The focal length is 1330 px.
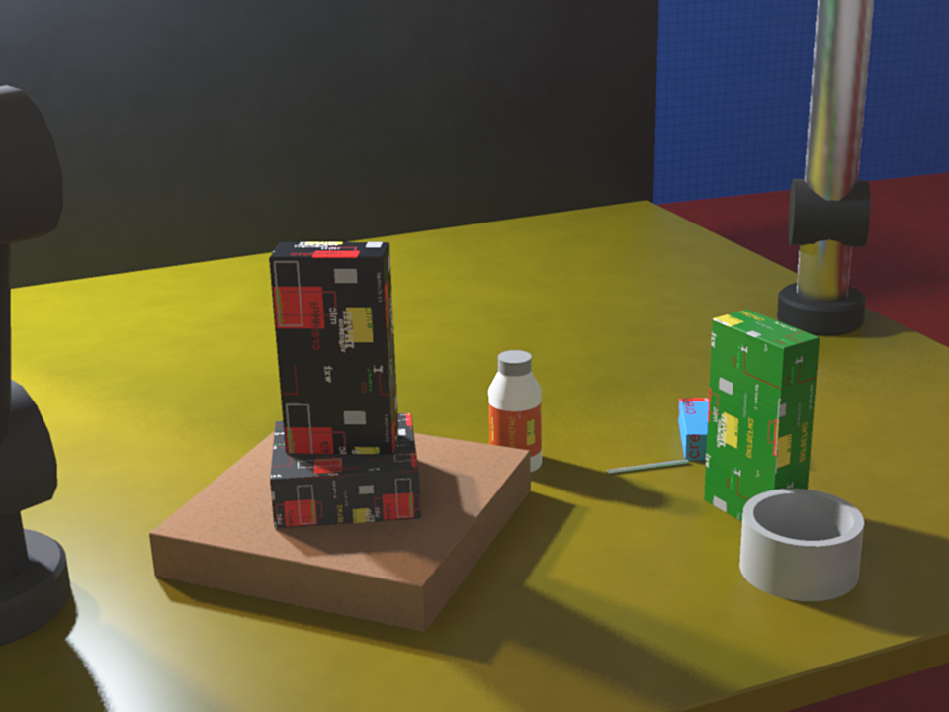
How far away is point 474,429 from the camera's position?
4.274 feet

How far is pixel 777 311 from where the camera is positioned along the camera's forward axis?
1555mm

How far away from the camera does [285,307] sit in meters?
1.024

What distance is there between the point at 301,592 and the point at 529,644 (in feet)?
0.592

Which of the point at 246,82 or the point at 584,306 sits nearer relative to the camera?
the point at 584,306

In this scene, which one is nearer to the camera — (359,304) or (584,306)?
(359,304)

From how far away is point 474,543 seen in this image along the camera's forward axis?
1.058 metres

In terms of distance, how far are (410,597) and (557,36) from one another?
1.140 m

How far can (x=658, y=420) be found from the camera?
4.303ft

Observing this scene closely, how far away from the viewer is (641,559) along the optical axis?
1.070 metres

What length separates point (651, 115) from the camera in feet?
6.587

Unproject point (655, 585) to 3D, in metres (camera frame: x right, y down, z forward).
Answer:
(0.141, 0.179, 1.032)

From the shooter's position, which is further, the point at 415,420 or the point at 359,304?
the point at 415,420

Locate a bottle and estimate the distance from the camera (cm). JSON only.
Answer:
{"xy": [516, 405], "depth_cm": 118.7}

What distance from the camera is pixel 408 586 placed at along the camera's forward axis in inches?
38.19

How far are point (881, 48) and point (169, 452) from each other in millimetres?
3560

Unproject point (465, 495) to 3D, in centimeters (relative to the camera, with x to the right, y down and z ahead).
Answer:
(-0.8, 11.5, 109.2)

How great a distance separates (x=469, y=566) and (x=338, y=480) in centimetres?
12.4
